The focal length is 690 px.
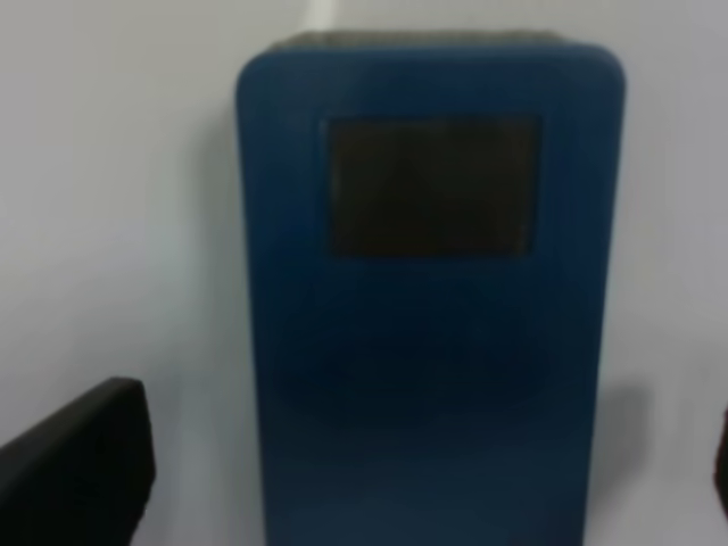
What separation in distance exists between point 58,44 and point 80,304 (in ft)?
0.176

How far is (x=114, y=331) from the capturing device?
0.502 feet

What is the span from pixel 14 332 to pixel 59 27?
0.217 ft

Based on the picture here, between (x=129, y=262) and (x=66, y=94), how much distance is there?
0.118 ft

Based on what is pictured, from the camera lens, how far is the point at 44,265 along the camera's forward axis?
0.150 metres

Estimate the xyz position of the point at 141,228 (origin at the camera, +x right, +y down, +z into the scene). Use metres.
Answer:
(-0.048, -0.010, 0.147)

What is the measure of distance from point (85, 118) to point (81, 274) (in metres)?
0.033

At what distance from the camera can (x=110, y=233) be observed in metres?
0.147

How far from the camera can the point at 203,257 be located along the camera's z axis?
14.8cm

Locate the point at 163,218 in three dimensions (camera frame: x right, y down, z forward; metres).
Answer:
(-0.044, -0.012, 0.146)

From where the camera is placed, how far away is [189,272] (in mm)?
149

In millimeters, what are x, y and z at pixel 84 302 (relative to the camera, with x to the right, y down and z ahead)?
(-62, 5, 152)

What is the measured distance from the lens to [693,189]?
0.464 feet

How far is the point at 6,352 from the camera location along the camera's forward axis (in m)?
0.155

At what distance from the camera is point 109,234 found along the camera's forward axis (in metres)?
0.147

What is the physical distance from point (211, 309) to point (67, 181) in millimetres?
40

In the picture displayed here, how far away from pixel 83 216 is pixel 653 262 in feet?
0.394

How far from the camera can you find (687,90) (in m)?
0.137
